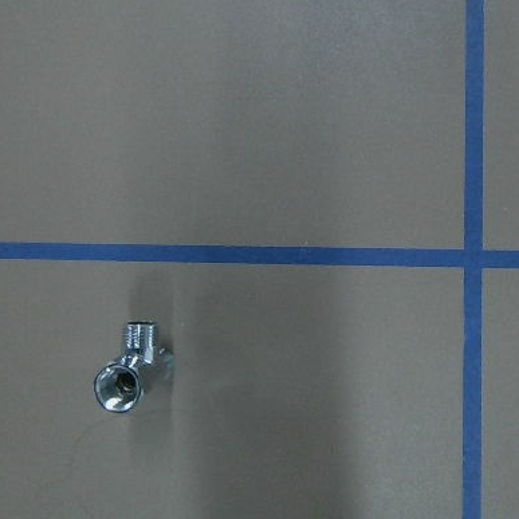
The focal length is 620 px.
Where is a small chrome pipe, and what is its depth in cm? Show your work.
Position in the image: (122, 384)
Edge pixels: (112, 410), (158, 333)
Apparent size = √((158 - 112)² + (410 - 333)²) = 90 px
Actual size ≈ 4.6 cm
Depth = focal length × actual size / apparent size = 620 × 4.6 / 90 = 31.7 cm
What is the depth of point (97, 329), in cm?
36.5
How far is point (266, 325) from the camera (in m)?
0.36
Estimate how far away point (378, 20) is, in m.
0.36
